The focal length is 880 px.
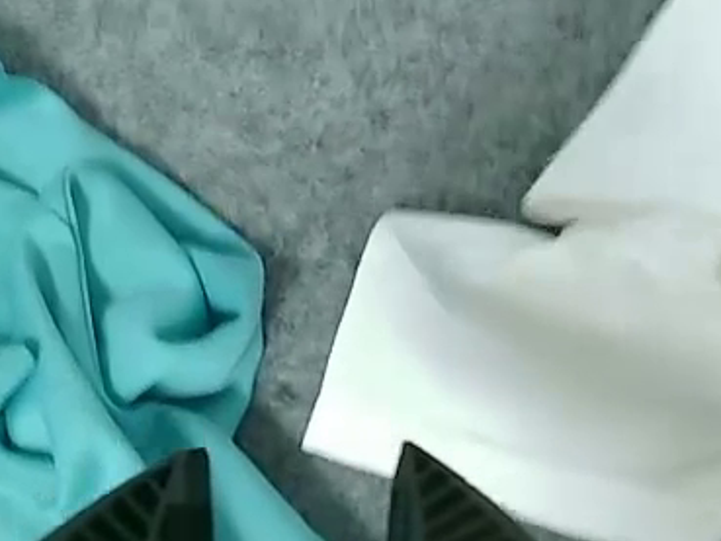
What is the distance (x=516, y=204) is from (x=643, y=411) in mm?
63

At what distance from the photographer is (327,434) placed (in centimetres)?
23.5

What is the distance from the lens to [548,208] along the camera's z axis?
0.24 meters

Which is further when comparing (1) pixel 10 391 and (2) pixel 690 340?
(2) pixel 690 340

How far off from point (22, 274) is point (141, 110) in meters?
0.07

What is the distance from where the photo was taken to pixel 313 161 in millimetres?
242

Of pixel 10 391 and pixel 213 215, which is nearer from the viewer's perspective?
pixel 10 391

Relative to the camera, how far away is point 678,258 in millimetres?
234

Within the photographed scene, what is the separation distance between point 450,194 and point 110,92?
0.321 ft

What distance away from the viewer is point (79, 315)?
0.652 feet

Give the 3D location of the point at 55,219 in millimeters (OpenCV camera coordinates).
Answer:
(-73, -12, 206)

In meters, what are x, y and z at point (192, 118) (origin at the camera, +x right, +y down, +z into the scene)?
(-0.046, -0.042, 0.242)

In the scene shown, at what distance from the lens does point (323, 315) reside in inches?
9.39

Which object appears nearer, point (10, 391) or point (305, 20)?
point (10, 391)

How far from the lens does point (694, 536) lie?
23.6 centimetres

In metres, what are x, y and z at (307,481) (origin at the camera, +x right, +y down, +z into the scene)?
(-0.014, 0.057, 0.234)

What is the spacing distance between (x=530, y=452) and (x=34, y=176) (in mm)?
148

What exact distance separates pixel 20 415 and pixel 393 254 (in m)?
0.10

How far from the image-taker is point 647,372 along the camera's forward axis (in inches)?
9.18

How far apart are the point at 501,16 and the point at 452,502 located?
16.7cm

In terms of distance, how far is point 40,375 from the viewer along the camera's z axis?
187 millimetres
